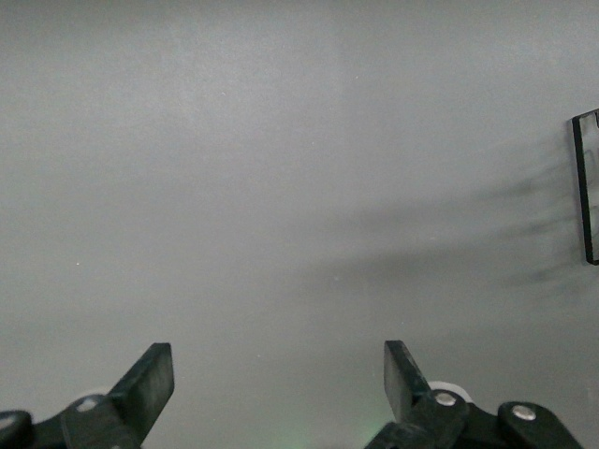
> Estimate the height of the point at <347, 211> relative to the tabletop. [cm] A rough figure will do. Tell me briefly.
It's 0 centimetres up.
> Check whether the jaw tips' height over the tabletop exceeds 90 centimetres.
No
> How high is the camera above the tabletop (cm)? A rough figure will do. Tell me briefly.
It's 52 centimetres up.
